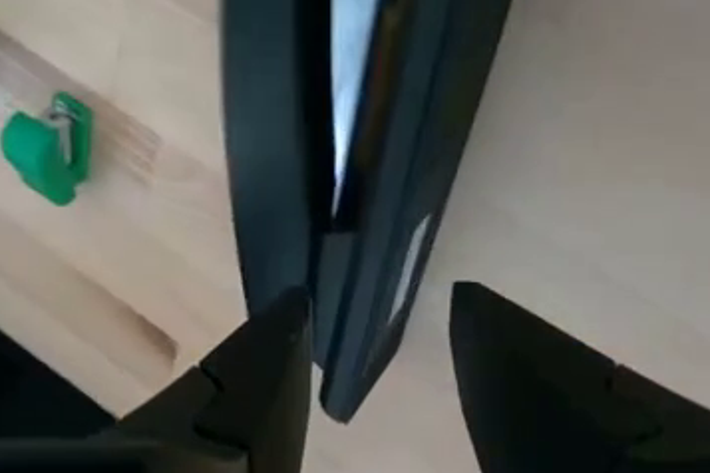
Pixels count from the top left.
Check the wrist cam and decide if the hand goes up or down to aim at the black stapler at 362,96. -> Up
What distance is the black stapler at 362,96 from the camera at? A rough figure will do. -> About 5 inches
